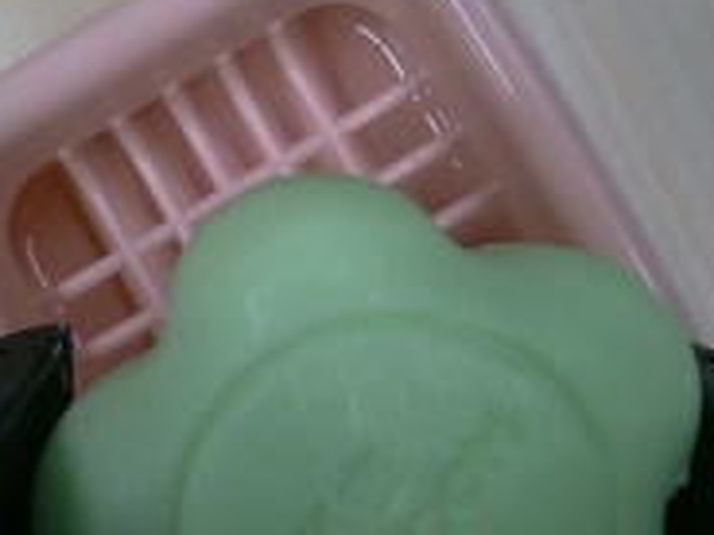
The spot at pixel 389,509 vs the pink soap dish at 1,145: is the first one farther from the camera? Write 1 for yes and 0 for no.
0
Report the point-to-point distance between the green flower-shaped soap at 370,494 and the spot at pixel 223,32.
7.0 cm
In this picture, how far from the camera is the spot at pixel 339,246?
7.3 cm
